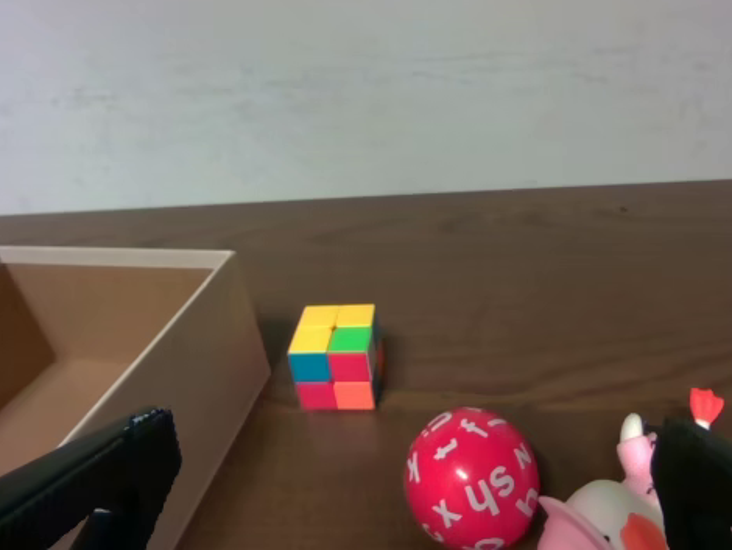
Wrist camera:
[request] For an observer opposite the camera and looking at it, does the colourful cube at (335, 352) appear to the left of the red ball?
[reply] no
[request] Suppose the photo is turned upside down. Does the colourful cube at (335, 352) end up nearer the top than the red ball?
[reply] no
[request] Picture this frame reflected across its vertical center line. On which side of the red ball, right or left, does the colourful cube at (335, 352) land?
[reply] right
